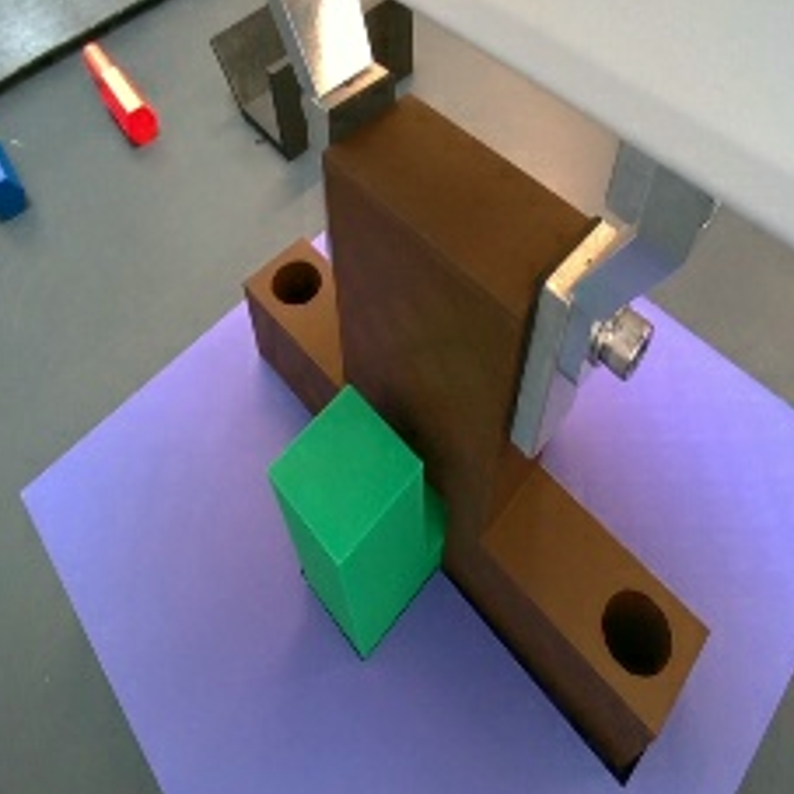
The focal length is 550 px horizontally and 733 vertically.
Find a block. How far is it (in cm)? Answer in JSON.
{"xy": [365, 526], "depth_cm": 13.6}
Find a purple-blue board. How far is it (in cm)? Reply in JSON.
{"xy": [264, 729], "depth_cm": 16.9}
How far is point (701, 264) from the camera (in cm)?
31.7
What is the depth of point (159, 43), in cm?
45.9
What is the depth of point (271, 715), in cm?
17.1
